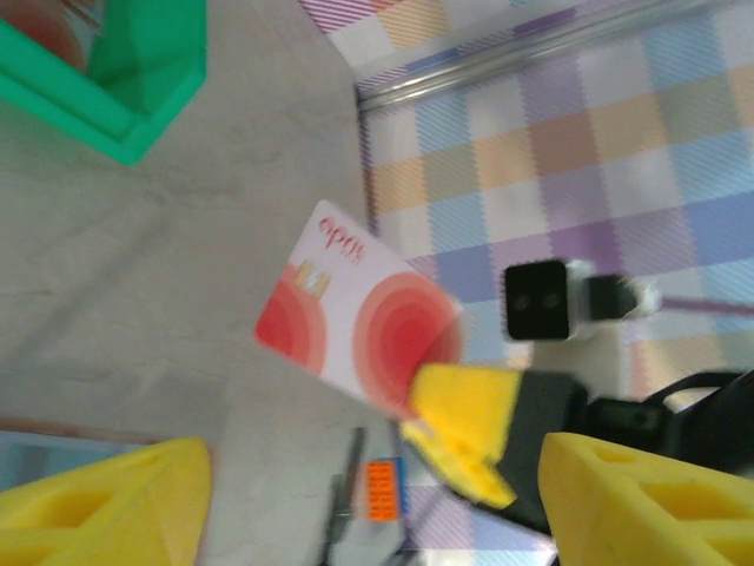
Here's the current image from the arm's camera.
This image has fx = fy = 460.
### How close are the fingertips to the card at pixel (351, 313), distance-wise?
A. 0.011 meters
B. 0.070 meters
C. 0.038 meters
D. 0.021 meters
B

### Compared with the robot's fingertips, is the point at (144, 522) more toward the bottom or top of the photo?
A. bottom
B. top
A

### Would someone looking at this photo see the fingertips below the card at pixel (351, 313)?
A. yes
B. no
A

